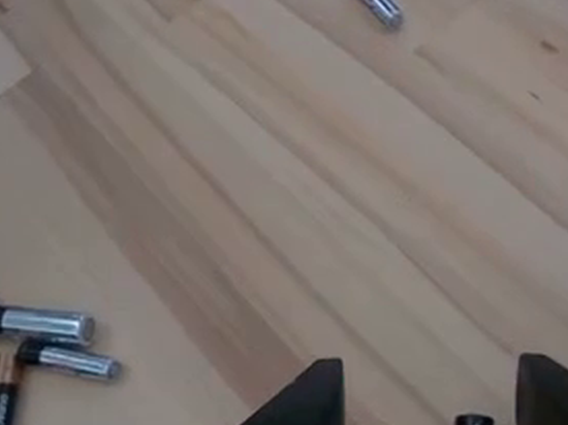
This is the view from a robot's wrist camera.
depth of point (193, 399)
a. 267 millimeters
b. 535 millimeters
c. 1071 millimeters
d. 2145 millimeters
a. 267 millimeters
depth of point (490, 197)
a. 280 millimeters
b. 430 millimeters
a. 280 millimeters
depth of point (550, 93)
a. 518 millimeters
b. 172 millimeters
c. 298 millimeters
c. 298 millimeters
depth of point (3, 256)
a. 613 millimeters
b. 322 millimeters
b. 322 millimeters
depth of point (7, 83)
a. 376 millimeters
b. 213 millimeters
a. 376 millimeters
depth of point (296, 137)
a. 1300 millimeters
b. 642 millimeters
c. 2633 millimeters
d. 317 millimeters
d. 317 millimeters
